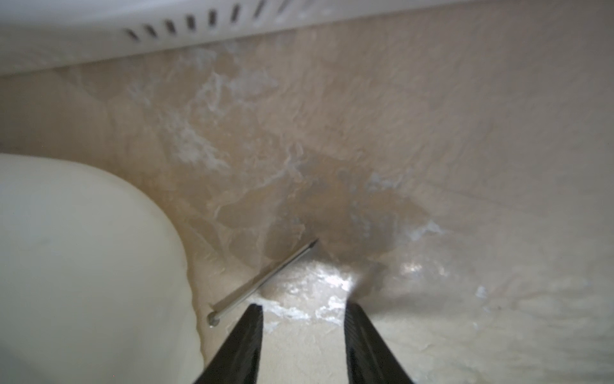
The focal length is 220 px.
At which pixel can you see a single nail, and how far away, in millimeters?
(262,280), 101 millimeters

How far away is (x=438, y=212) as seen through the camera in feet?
0.237

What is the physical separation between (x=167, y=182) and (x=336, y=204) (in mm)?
72

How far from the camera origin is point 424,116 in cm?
6.3

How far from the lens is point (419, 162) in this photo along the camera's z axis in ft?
0.223

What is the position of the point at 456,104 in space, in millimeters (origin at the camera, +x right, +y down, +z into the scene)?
(43, -23, 60)

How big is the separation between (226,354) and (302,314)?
0.045 meters

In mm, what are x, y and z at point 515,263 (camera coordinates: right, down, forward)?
(72, 23, 73)

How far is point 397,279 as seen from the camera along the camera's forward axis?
3.34 inches

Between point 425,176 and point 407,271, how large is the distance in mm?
36

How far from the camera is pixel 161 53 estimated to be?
7.3 centimetres

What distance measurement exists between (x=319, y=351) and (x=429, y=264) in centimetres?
7.1

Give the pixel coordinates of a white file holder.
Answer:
[199, 34]

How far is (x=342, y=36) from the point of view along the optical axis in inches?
2.38

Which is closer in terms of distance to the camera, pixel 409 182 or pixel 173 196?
pixel 409 182

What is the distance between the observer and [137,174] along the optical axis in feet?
0.309

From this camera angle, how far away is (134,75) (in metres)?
0.078

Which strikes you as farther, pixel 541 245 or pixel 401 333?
pixel 401 333
